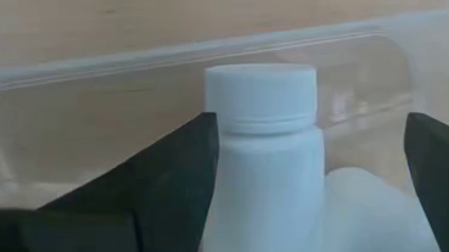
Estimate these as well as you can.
Input: If the gripper stays put, does the bottle @ <264, 222> need to shift left to align with it? True or false?
Output: false
Input: With respect to the picture, does the cap @ <262, 94> head down or up to reach the bottle @ <264, 222>?
Output: down
Input: Which lateral direction increases the gripper's distance from the cap @ <262, 94>?
Output: right
Input: After a forward step of 2 cm, would the gripper's fingertips sit short of the cap @ <262, 94>? True or false?
Output: false
